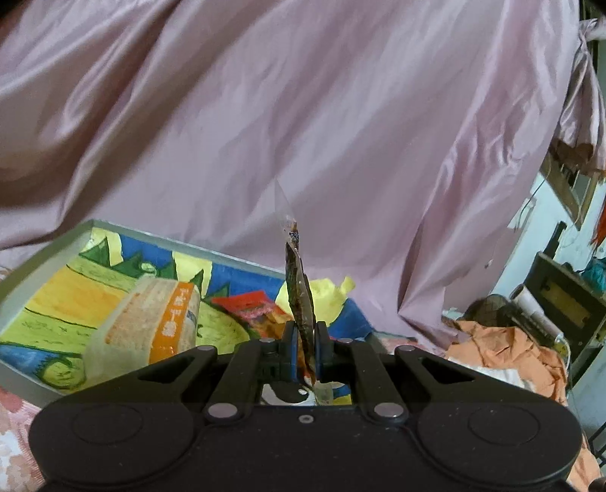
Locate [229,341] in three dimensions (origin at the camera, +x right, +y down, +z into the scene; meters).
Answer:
(-0.069, 0.072, 0.244)

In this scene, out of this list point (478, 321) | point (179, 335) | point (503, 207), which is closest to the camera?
point (179, 335)

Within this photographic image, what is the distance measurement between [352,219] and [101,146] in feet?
1.230

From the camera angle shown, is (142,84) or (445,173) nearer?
(142,84)

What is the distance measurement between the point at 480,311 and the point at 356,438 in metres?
0.872

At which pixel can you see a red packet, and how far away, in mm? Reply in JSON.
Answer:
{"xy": [258, 314], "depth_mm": 297}

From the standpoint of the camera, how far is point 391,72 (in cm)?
31.3

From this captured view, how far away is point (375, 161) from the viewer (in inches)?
15.55

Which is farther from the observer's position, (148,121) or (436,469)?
(148,121)

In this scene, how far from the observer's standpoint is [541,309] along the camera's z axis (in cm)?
64.7

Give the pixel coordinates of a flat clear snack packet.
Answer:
(299, 299)

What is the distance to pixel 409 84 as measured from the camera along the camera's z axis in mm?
325

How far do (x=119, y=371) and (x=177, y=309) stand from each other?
2.42 inches

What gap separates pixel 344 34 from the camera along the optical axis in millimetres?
305

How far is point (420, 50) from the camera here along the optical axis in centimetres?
29.6

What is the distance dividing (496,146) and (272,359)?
60.2 centimetres

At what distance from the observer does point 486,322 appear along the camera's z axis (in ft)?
2.285

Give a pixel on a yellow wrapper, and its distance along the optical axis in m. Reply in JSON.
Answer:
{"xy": [326, 295], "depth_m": 0.374}

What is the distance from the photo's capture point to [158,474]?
36 mm

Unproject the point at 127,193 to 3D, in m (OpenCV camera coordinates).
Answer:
(-0.246, -0.093, 0.325)
